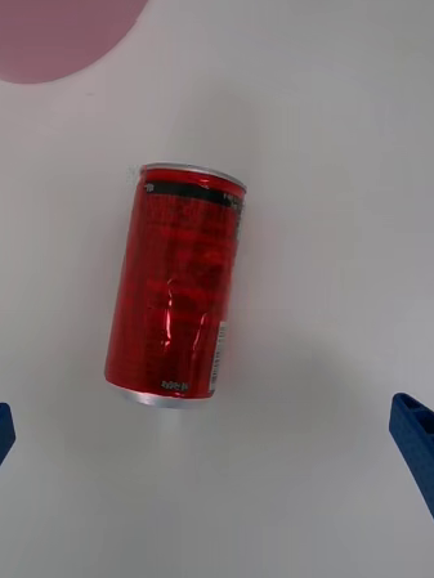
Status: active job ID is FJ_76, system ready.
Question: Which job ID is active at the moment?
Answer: FJ_76

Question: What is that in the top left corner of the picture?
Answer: It's part of a pink object with a rounded edge, mostly cut off by the frame.

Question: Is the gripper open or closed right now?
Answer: The gripper is open, with its two blue fingers spread wide apart.

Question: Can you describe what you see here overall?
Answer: A shiny red can with a black band near one end lies on a plain white surface. Part of a rounded pink object shows in the top left corner, and blue gripper fingertips poke in from the left and right edges.

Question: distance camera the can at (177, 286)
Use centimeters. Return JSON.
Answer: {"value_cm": 21.9}

